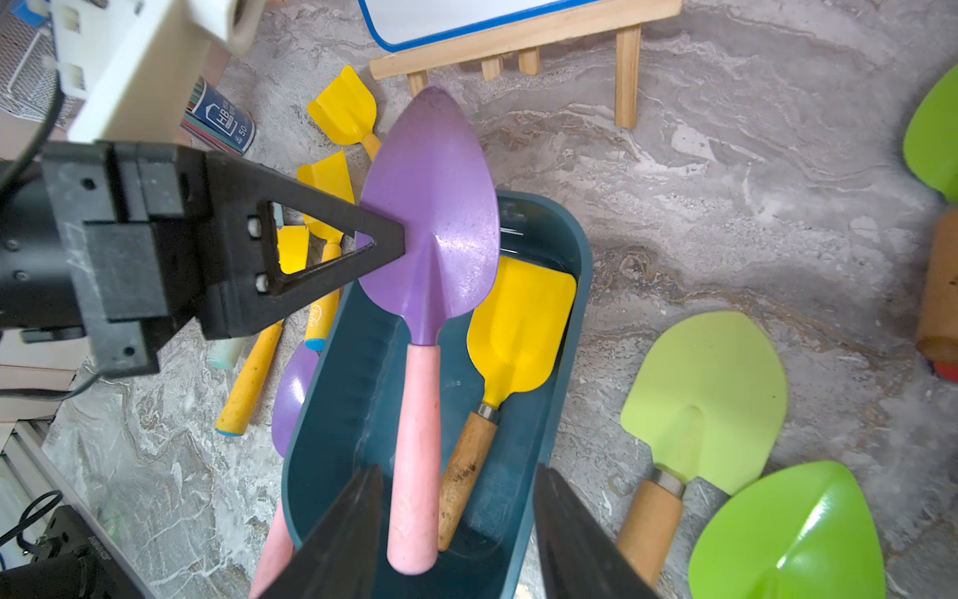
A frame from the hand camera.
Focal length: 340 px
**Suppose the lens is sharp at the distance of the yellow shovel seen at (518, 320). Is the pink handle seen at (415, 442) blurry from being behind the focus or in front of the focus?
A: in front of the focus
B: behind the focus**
A: in front of the focus

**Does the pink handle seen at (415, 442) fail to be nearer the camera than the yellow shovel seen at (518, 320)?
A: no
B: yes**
A: no

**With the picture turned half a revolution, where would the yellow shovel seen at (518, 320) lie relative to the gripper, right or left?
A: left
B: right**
A: left

